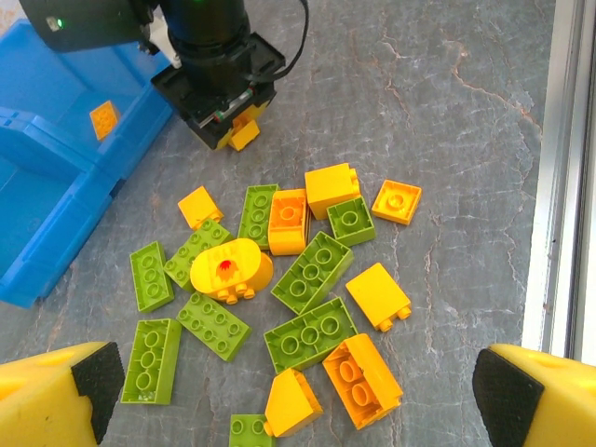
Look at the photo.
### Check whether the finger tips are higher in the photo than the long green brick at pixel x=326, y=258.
No.

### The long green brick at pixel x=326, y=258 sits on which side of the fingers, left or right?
I'm going with right.

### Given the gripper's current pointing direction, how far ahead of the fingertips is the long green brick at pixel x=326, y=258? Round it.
Looks like 18 cm.

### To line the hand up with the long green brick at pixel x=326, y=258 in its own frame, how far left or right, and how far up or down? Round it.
It's 2 cm to the right and 8 cm down in the gripper's frame.

